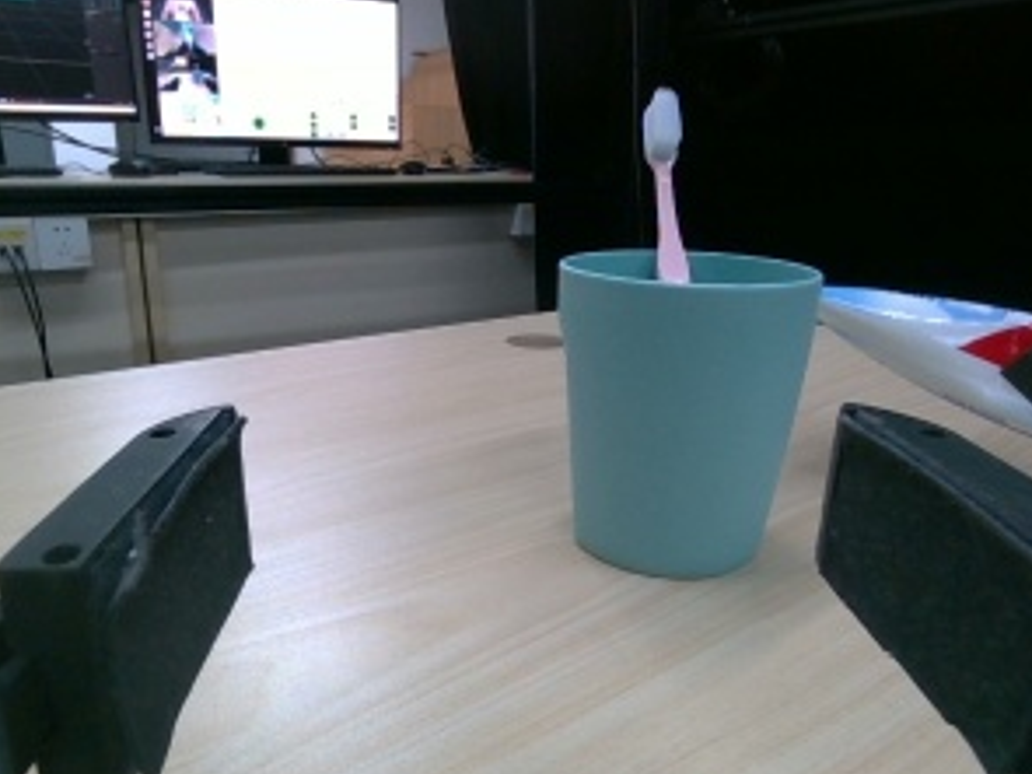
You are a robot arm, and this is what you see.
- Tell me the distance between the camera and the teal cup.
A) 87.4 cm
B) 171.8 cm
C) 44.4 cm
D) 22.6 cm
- D
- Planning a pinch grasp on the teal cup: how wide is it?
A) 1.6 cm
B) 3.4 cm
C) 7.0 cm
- C
